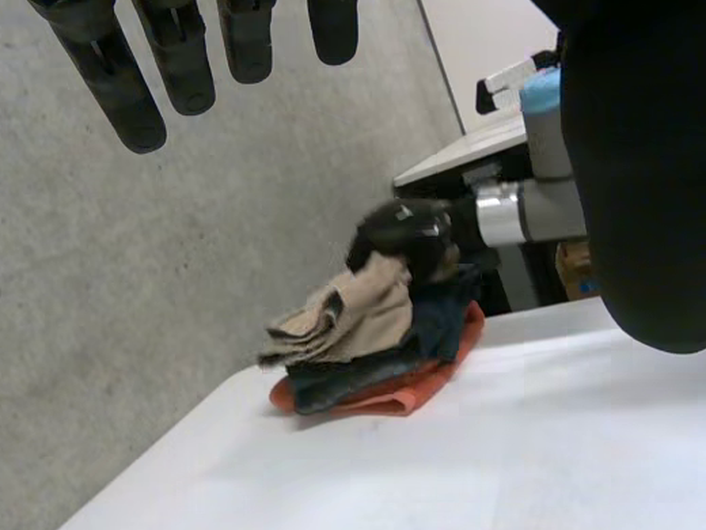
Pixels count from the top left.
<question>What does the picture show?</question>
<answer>A robot arm with a black gripper is at a small stack of folded cloths on a white table.</answer>
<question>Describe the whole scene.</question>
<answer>The tilted view shows a white table with a stack of tan, dark and orange-red folded cloths near its edge, and a grey robot arm with a black gripper reaching to the stack. Black gripper fingers hang into the top of the view, and a large black shape fills part of the right side. Behind the table are a grey floor, another surface with a light top and part of a cardboard box.</answer>
<question>Say the depth of the surface at (23, 474). (Unit: m)</question>
<answer>Looks like 0.62 m.</answer>
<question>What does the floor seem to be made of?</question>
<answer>Concrete, by the look of it</answer>
<question>I want the one farther from the camera, the surface at (129, 260) or the tan cloth seen at (344, 321).</question>
<answer>I'd go with the surface at (129, 260).</answer>
